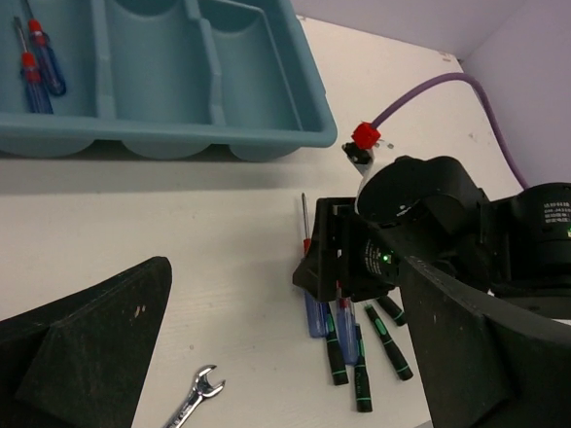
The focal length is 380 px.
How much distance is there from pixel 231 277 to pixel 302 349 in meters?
0.11

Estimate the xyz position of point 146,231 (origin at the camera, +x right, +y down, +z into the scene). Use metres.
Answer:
(-0.147, 0.019, 0.405)

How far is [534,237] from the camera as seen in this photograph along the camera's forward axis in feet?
0.76

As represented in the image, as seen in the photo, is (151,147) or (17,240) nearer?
(17,240)

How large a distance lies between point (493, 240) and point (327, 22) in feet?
2.08

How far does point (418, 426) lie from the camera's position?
0.44 m

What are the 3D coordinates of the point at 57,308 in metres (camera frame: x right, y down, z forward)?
(-0.056, 0.023, 0.093)

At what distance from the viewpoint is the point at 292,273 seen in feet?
1.50

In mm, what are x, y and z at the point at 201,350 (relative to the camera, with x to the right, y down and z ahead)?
(-83, 136, 375)

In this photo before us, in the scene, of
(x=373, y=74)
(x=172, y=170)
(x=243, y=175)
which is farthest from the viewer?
(x=373, y=74)

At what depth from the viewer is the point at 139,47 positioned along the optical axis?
50.3 centimetres

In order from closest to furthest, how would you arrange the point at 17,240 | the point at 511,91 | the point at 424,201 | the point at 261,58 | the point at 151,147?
the point at 424,201 → the point at 17,240 → the point at 151,147 → the point at 261,58 → the point at 511,91

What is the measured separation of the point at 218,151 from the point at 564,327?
1.486 feet

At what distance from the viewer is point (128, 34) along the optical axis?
0.51m

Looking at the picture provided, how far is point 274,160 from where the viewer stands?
1.720 feet

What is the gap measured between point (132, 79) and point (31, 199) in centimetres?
19.2

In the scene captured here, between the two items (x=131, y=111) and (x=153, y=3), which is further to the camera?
(x=153, y=3)

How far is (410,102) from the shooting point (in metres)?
0.74

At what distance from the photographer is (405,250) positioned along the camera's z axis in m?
0.25

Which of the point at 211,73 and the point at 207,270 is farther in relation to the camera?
the point at 211,73

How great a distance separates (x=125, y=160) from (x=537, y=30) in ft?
2.90

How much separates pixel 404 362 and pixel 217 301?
23.8 cm

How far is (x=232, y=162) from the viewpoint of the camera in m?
0.49
